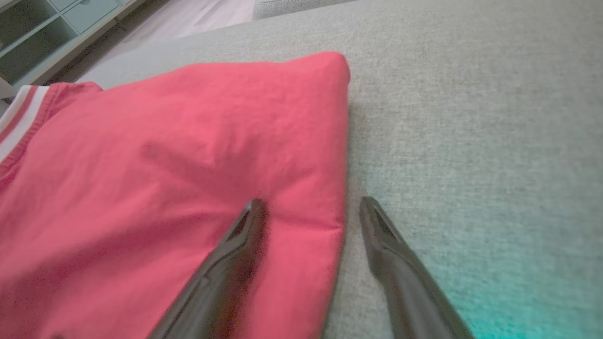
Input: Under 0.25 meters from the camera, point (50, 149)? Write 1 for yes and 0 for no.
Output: 1
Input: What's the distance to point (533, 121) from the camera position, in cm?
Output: Around 9.1 centimeters
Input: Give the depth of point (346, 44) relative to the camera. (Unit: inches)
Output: Around 6.6 inches
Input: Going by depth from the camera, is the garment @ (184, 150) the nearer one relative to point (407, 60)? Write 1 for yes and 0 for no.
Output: 1
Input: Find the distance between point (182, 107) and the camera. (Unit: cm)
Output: Around 11.7 centimeters
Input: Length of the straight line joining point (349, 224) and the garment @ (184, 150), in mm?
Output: Around 71 millimeters
